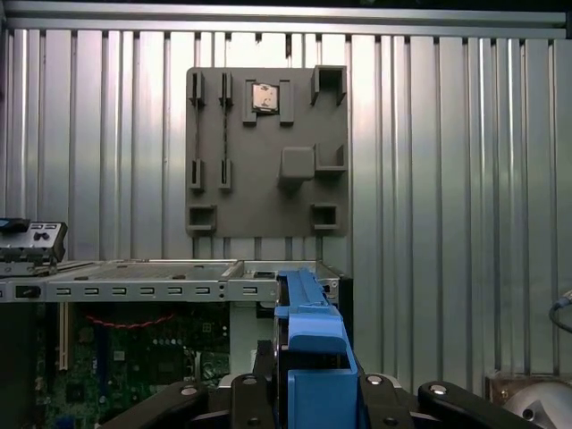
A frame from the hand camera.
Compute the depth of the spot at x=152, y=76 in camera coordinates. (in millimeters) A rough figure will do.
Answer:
460 millimeters
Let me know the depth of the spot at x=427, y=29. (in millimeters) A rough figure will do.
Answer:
473 millimeters
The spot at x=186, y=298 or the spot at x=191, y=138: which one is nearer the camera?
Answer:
the spot at x=186, y=298
